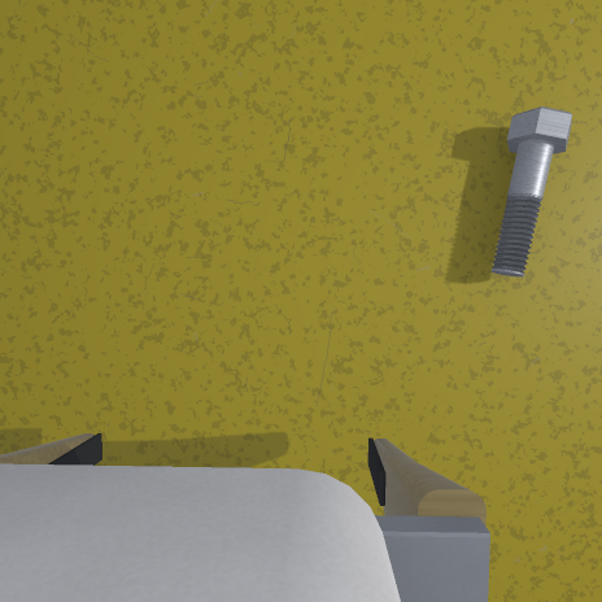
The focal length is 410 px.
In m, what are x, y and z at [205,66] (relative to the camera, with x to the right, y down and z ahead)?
(-0.036, -0.088, 0.159)

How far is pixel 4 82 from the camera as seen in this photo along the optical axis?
16.4cm

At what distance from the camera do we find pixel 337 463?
0.528 ft

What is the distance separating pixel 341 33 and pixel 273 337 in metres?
0.119

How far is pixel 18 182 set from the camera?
164mm

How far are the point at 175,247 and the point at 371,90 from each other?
0.316ft

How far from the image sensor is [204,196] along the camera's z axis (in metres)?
0.161

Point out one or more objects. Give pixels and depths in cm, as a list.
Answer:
- bolt [528, 182]: 14.0 cm

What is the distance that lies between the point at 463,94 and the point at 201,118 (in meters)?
0.100

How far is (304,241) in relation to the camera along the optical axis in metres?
0.159

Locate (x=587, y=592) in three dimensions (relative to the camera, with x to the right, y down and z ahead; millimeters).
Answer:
(118, 121, 157)

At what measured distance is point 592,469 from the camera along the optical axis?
15.6cm

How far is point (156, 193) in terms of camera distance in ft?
0.531

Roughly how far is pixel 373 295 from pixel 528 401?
7.6 centimetres

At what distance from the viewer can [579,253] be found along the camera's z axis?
15.4 centimetres
